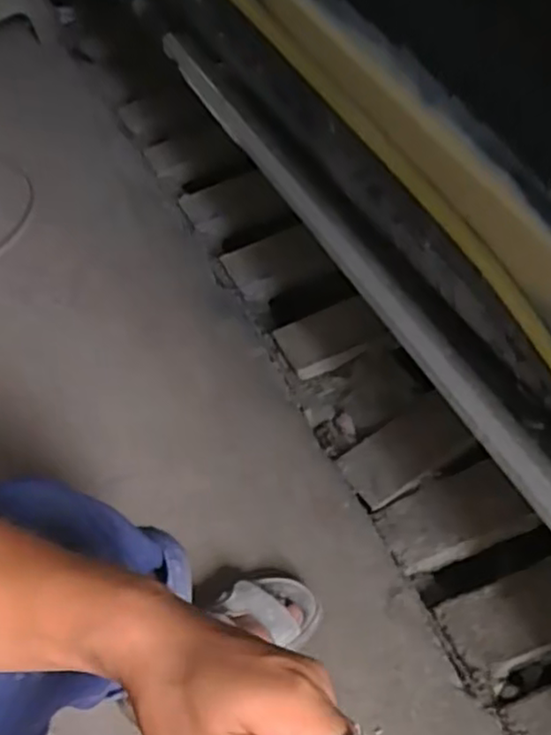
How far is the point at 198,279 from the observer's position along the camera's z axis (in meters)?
1.277

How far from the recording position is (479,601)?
90.4cm

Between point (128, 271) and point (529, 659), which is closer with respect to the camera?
point (529, 659)

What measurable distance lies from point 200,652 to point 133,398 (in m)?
0.872

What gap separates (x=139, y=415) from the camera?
1089mm

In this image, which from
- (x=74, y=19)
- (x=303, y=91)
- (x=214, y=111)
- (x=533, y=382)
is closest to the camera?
(x=533, y=382)

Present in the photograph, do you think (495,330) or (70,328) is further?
(70,328)

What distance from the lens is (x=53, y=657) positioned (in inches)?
11.50

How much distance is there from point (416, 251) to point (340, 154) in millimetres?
164

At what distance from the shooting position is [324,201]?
0.965m

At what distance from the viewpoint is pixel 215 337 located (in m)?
1.197

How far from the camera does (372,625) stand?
2.715 feet

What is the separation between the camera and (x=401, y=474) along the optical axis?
1.035 metres

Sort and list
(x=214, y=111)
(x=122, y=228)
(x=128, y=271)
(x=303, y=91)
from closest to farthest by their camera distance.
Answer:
(x=303, y=91) < (x=214, y=111) < (x=128, y=271) < (x=122, y=228)

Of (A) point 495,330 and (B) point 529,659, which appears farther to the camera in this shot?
(B) point 529,659

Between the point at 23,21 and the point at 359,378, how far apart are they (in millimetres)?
1278

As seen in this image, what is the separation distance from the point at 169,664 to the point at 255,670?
3.6cm

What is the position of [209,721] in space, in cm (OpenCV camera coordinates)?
(-2.5, 13.7, 24.2)

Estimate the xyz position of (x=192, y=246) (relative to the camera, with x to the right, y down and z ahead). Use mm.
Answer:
(-162, -215, 1352)

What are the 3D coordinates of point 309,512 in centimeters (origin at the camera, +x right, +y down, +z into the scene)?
(4.6, 20.6, 93.1)

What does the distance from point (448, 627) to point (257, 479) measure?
0.331 metres

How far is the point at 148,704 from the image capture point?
0.256 metres

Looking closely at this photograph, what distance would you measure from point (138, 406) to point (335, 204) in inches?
16.81
